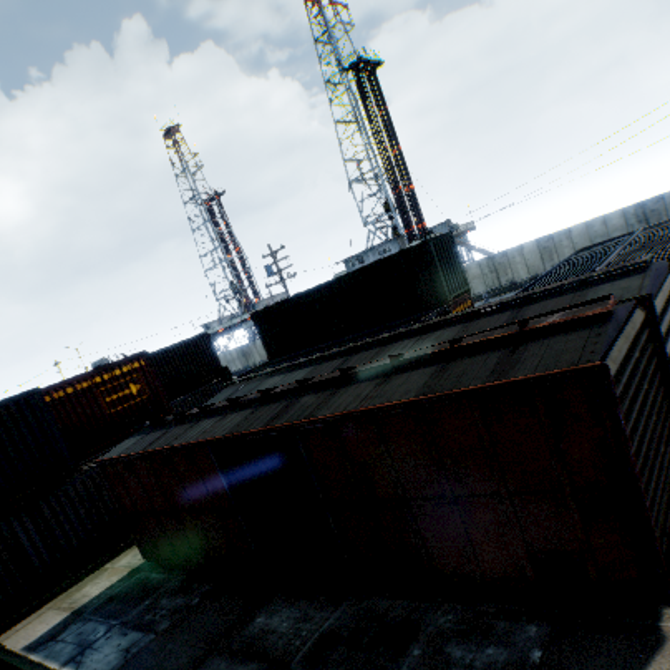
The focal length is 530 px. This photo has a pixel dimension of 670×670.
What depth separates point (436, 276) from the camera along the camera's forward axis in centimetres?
2437

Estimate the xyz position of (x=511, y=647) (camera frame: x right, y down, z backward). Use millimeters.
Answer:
(2442, 4338, -6836)

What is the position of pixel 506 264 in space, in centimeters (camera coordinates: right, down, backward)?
(1402, -541, -4519)

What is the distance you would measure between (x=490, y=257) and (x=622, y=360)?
40244 millimetres

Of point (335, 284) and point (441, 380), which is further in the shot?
point (335, 284)

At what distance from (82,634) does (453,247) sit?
21.5 meters

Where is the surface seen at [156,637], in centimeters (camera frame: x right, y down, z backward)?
(-383, 649, -1045)

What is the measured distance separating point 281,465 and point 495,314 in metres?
7.09

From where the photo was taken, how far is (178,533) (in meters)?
12.8

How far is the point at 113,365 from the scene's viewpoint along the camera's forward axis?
20.9 metres

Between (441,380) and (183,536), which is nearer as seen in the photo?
(441,380)

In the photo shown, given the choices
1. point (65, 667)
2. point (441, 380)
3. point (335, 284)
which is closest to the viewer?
point (441, 380)

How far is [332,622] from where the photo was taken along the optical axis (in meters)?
8.82

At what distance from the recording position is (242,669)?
27.5 feet

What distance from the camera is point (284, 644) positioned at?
8.68 metres

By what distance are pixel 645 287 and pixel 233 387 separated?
1213 cm

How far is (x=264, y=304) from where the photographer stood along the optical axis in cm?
7782

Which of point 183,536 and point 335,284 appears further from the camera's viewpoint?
point 335,284

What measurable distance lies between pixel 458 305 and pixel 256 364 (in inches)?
1717

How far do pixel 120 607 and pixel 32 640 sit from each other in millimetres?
2471

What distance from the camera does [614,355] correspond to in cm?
676

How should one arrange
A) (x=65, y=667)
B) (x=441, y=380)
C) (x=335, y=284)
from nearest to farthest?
(x=441, y=380)
(x=65, y=667)
(x=335, y=284)

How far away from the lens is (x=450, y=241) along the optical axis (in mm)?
25815
